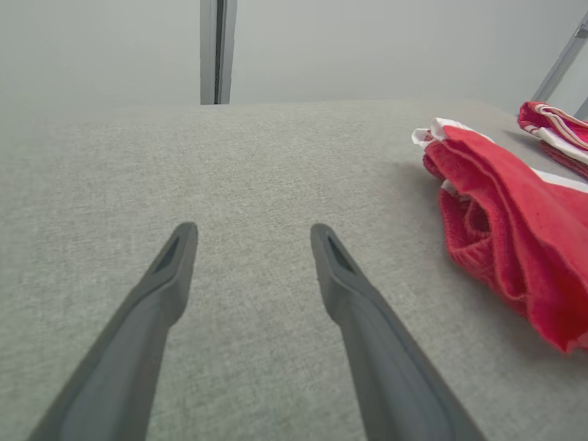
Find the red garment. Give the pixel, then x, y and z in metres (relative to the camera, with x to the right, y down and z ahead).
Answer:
(534,244), at (0.112, 0.011, 0.149)

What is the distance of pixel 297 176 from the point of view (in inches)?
8.68

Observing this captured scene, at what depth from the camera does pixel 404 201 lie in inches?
8.67

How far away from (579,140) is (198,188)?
39.3 cm

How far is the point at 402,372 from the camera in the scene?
0.061 m

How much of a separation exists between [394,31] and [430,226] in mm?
650

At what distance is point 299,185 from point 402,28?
25.93 inches

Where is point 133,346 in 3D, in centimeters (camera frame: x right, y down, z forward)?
(-3.4, 2.7, 6.1)

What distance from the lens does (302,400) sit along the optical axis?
114 millimetres

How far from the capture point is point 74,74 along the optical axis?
1.534ft

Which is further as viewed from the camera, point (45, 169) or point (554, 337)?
point (45, 169)

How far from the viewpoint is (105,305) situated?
122 millimetres

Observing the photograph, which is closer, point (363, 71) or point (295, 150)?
point (295, 150)

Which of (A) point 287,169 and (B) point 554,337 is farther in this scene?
(A) point 287,169

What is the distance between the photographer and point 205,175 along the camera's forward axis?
20.3cm

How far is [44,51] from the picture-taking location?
0.428 meters

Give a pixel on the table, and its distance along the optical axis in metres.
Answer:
(57, 184), 0.174 metres

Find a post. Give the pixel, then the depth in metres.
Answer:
[566, 60], 0.941 metres

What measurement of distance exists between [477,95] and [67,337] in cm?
108.1

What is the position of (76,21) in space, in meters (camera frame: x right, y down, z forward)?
(-0.343, -0.315, 0.425)
